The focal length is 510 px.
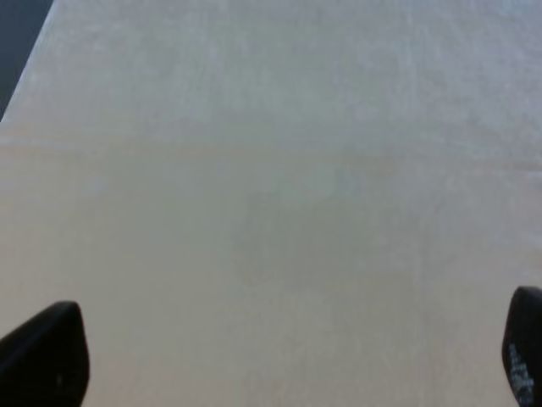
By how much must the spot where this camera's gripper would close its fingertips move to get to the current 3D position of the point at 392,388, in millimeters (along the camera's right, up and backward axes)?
(70, -84, -200)

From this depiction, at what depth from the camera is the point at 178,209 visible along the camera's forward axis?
15.64 inches

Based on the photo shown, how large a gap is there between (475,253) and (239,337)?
18.2 centimetres

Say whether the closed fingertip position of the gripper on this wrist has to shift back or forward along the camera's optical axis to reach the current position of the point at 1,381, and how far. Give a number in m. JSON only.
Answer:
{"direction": "back", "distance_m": 0.034}

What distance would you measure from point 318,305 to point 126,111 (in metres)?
0.237

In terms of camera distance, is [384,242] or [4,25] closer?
[384,242]

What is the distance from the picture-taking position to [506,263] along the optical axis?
1.228 feet

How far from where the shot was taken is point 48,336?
10.5 cm

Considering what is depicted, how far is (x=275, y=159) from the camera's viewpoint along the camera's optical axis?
1.387ft

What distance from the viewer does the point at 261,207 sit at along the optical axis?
1.312 ft

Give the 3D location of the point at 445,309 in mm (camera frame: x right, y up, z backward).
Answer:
(116, -70, -354)

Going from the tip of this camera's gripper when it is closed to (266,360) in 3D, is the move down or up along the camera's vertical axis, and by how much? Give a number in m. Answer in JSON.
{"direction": "down", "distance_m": 0.069}

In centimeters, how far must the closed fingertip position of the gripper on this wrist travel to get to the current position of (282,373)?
21.9

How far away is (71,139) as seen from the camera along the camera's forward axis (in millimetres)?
429

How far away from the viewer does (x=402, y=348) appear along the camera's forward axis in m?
0.339

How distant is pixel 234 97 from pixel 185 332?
0.215m

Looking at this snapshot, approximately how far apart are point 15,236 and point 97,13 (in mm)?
254

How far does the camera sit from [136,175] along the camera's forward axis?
16.26 inches

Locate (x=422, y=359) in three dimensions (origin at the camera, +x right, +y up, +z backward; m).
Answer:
(0.095, -0.098, -0.334)

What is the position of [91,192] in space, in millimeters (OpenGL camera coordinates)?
(-143, 11, -403)

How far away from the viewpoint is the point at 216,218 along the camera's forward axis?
0.394m

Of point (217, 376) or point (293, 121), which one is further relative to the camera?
point (293, 121)

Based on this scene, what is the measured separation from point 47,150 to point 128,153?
6.5cm

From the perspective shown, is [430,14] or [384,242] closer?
[384,242]

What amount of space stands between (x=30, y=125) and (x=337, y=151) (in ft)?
0.847
